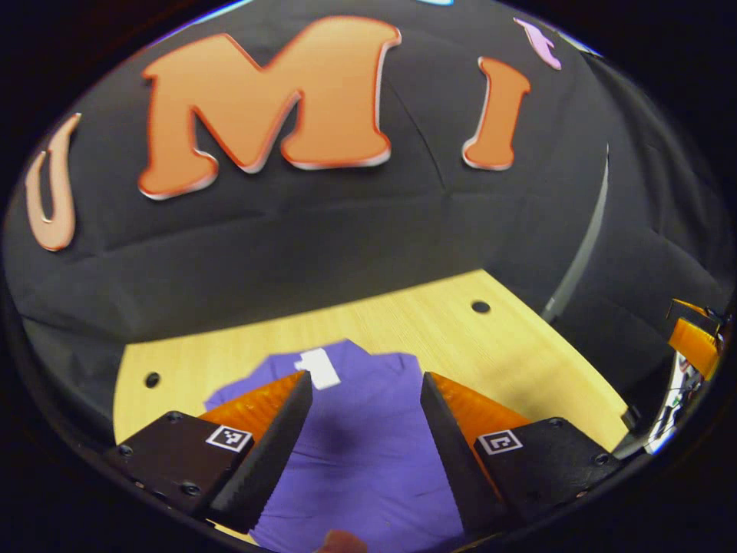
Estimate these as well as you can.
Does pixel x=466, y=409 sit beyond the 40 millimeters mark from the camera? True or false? true
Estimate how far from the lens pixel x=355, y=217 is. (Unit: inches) 17.7
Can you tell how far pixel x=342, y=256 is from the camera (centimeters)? 51.0
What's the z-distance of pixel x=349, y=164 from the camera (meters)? 0.352
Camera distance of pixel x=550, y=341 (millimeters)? 474
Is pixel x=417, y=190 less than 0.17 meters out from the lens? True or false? false
